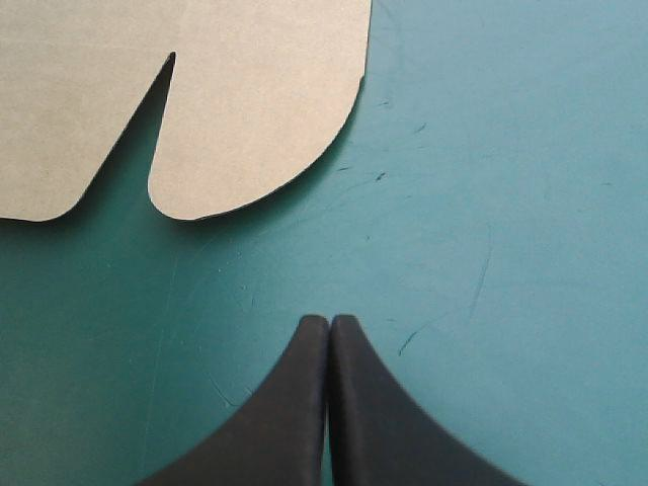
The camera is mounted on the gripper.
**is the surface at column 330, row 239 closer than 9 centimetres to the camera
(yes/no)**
No

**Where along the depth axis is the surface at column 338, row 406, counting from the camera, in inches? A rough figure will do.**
4 inches, roughly.

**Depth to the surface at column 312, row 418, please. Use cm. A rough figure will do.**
Roughly 8 centimetres.

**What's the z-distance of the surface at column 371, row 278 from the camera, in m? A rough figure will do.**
I'd say 0.21 metres.

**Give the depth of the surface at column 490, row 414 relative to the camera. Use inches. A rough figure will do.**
The depth is 7 inches.

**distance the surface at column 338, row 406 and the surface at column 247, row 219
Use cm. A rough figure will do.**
The distance is about 14 centimetres.

